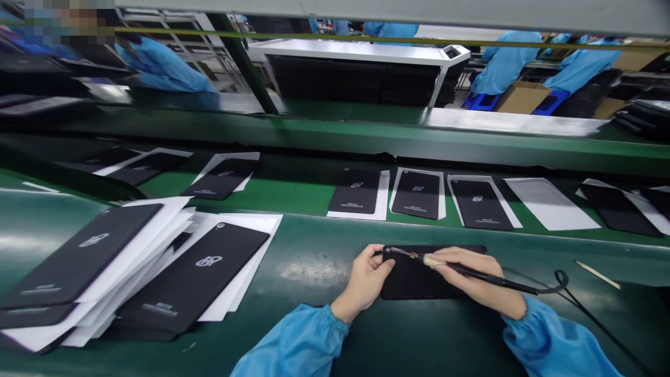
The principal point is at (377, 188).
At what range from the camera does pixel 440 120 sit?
89.5cm

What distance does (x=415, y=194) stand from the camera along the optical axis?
0.493 m

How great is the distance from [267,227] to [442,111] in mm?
1190

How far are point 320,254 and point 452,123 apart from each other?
0.946 metres

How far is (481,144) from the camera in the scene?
66.9 centimetres

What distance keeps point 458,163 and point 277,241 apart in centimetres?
64.1

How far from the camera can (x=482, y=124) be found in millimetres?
841

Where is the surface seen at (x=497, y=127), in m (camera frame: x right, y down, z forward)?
(0.588, -0.397, 0.818)

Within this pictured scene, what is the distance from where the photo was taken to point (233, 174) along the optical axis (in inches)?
20.73

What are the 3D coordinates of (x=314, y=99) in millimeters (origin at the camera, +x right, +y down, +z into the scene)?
(-386, -710, 1004)

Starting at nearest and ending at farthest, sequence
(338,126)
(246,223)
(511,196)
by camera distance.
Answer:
1. (246,223)
2. (511,196)
3. (338,126)

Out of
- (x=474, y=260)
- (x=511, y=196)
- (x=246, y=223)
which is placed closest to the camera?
(x=474, y=260)

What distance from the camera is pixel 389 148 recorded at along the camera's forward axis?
2.082ft

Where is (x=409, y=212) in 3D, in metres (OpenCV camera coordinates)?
(0.082, 0.084, 0.446)

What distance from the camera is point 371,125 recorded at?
77.7 cm

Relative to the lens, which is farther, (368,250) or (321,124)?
(321,124)

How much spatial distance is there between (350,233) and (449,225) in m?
0.255

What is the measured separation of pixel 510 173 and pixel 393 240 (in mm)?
538

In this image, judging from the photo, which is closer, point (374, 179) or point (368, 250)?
point (368, 250)

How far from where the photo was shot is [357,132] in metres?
0.713

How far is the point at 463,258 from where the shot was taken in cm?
24.4

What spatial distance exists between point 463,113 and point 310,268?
121.9cm

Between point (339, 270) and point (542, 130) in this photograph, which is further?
point (542, 130)
